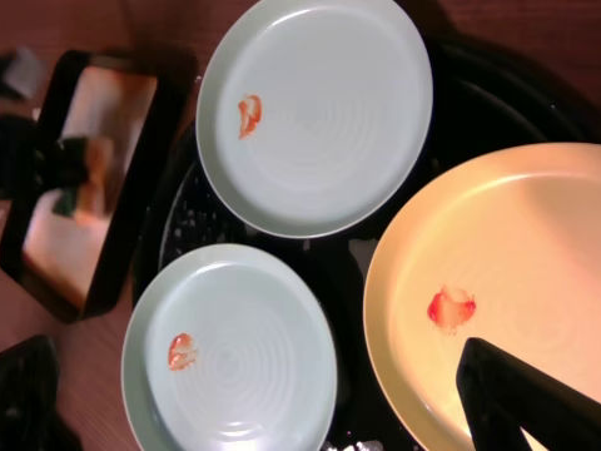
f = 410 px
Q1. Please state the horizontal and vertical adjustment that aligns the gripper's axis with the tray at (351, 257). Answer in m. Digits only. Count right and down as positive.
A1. 0.069, 0.072

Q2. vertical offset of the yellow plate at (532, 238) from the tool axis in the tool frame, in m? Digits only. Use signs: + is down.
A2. 0.029

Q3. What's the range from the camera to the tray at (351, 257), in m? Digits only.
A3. 0.292

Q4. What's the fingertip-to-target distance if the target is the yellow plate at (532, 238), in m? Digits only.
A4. 0.203

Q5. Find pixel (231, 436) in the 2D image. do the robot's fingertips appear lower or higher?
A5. higher

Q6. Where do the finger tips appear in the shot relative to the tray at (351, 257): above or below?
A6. below

